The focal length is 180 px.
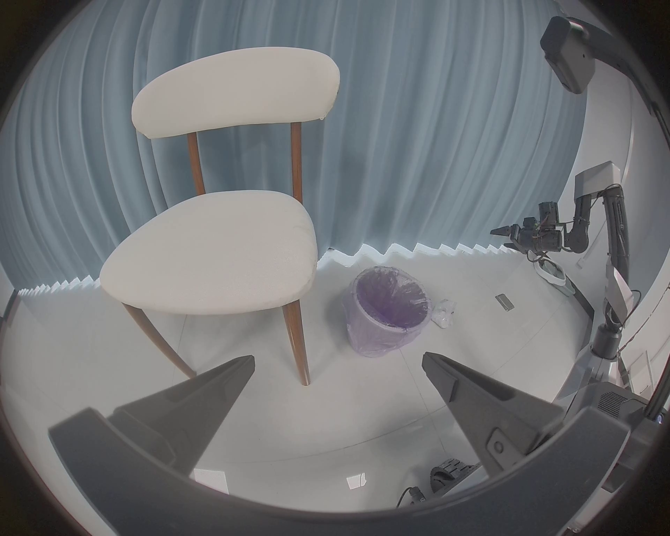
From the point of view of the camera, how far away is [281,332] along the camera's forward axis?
677mm

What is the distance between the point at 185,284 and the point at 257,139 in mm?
554

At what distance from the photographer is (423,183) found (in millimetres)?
817

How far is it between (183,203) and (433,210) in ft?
3.573

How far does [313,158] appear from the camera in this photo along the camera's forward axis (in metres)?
0.634

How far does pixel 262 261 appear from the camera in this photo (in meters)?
0.243

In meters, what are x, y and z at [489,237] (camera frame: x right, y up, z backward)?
(1.163, 0.235, -1.096)

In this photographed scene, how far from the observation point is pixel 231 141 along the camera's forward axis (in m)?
0.501

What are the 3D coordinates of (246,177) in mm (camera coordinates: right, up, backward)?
(-336, 346, -600)

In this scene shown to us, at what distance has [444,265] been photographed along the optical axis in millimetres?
1018

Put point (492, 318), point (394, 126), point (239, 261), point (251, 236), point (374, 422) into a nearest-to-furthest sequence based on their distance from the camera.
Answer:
1. point (239, 261)
2. point (251, 236)
3. point (374, 422)
4. point (394, 126)
5. point (492, 318)

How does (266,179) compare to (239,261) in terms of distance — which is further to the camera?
(266,179)

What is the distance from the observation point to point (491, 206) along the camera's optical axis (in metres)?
0.909

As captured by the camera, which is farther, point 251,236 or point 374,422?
point 374,422

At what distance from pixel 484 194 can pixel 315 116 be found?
1.067 metres

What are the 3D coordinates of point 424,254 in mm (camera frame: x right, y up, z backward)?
(576, 93, -1093)

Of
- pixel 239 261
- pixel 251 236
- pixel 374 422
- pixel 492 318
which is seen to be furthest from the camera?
pixel 492 318

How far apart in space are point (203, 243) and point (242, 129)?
0.495m

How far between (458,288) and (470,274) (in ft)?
0.660

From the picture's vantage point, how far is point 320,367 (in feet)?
1.907

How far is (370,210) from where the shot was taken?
2.613 ft

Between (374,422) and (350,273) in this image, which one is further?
(350,273)

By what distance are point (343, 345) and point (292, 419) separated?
31.5 cm
